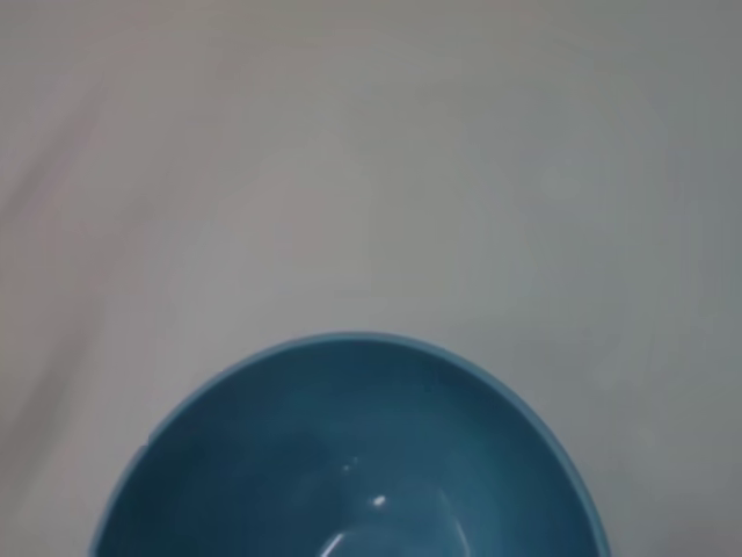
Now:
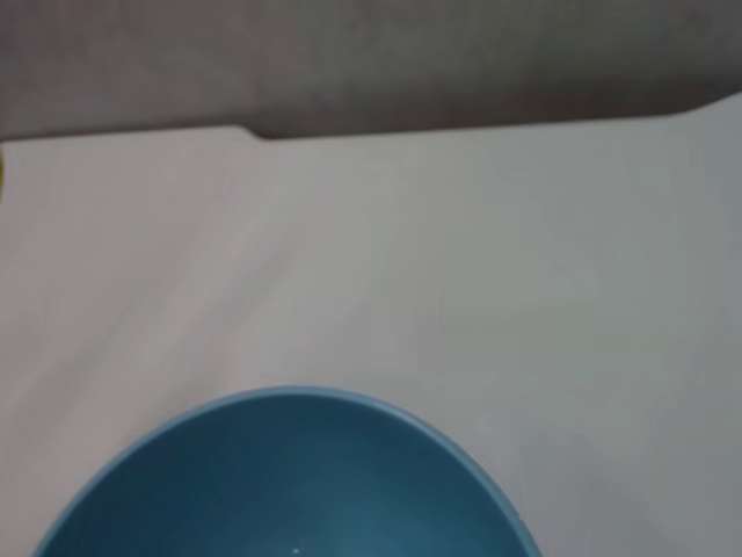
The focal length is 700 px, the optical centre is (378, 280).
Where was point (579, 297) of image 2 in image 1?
[573, 125]
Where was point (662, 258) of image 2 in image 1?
[668, 83]
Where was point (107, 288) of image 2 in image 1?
[27, 81]
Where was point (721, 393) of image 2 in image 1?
[715, 239]
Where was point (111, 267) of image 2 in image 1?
[31, 56]
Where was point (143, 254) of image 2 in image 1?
[67, 42]
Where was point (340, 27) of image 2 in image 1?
out of view
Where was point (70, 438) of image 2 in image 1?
[0, 255]
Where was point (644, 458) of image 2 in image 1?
[627, 305]
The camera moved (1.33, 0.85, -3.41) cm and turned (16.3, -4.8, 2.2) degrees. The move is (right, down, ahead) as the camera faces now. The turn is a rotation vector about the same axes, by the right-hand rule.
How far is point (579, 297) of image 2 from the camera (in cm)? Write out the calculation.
Match in image 1: (573, 125)
Lens distortion: small
With the camera's turn undone = (573, 125) rotated by (-16.3, 4.8, -2.2) degrees = (630, 317)
Shift in x = 630 − 579 = 51 px
Pixels from centre = 630 − 378 = 252 px
Depth = (focal length × move right − pixels from centre × move ahead) ÷ shift = (700 × 1.33 − 252 × (-3.41)) ÷ 51 = (931 − (-859.32)) ÷ 51 = 1790.32 ÷ 51 = 35.1 cm
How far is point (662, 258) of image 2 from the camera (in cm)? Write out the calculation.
Match in image 1: (668, 83)
Lens distortion: small
With the camera's turn undone = (668, 83) rotated by (-16.3, 4.8, -2.2) degrees = (722, 272)
Shift in x = 722 − 662 = 60 px
Pixels from centre = 722 − 378 = 344 px
Depth = (focal length × move right − pixels from centre × move ahead) ÷ shift = (700 × 1.33 − 344 × (-3.41)) ÷ 60 = (931 − (-1173.04)) ÷ 60 = 2104.04 ÷ 60 = 35.1 cm
